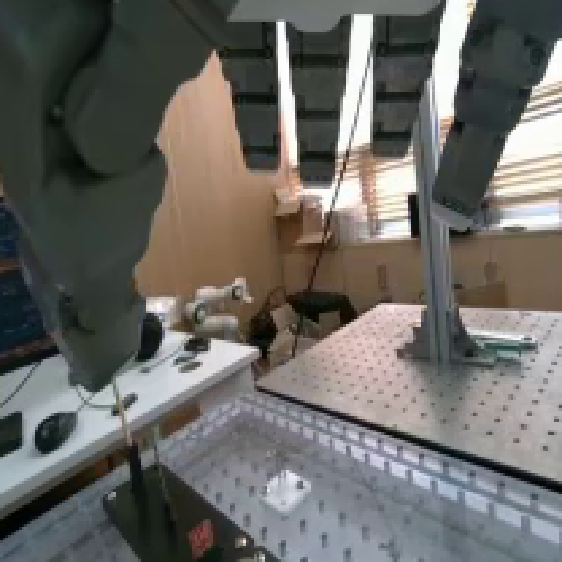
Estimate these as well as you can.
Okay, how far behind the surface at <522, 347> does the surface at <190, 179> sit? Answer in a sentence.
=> The offset in depth of the surface at <190, 179> relative to the surface at <522, 347> is 84.8 inches.
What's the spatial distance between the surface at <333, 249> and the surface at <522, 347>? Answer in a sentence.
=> In the real scene, the surface at <333, 249> and the surface at <522, 347> are separated by 97.4 inches, point to point.
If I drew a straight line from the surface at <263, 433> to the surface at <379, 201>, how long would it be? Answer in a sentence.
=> The segment joining the surface at <263, 433> and the surface at <379, 201> has a length of 96.4 inches.
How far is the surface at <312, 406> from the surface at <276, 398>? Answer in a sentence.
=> Going straight from the surface at <312, 406> to the surface at <276, 398> covers 2.9 inches.
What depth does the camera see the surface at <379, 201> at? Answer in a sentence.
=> The distance between the camera and the surface at <379, 201> comes out to 113.2 inches.
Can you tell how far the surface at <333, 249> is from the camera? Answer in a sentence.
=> The range from the camera to the surface at <333, 249> is 126.2 inches.
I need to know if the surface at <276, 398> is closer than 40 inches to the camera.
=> Yes
